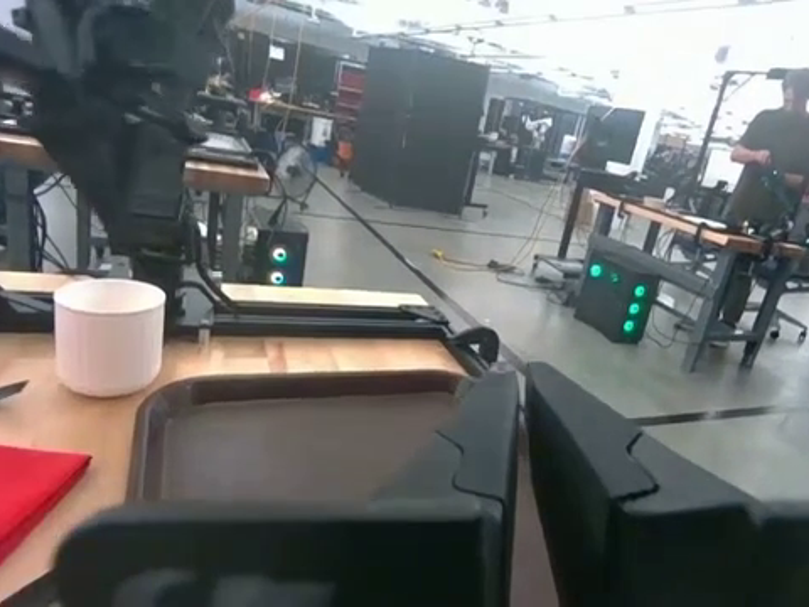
the napkin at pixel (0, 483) along-axis offset from fingertips ... 0.203 m.
left or right from the fingertips to the napkin ... Left.
